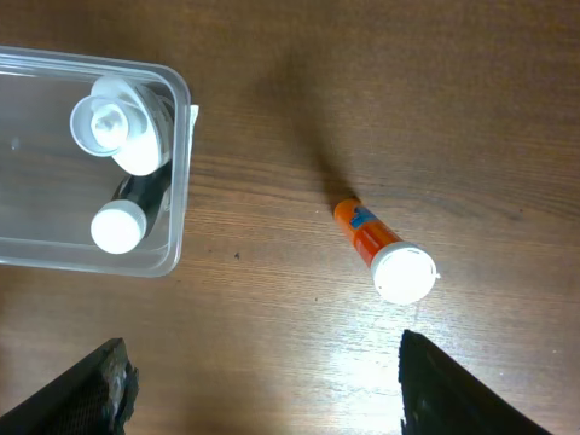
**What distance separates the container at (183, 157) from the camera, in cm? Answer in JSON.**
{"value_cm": 24}

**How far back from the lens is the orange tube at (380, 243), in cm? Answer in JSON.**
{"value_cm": 25}

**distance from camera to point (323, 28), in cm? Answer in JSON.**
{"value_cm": 31}

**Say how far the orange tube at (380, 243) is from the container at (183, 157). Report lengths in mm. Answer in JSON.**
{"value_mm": 132}

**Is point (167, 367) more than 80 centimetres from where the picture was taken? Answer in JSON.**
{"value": false}

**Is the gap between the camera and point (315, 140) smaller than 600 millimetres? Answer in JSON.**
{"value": true}

